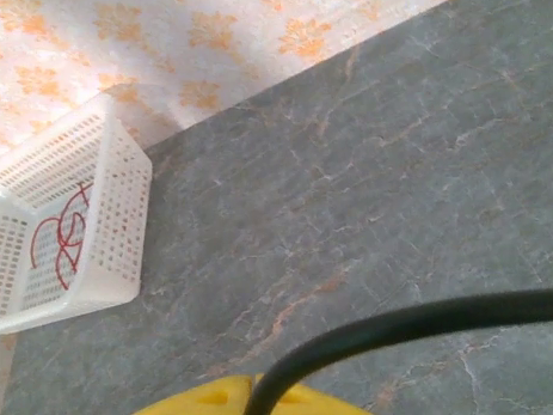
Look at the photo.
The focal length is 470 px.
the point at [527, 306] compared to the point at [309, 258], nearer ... point at [527, 306]
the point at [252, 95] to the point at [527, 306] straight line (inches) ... 20.9
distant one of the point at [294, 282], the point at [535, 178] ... point at [294, 282]
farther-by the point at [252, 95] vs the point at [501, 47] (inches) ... 6.3
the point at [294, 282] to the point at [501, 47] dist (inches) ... 10.4
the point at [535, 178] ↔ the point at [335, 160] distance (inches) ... 6.7
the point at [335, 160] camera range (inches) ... 17.7
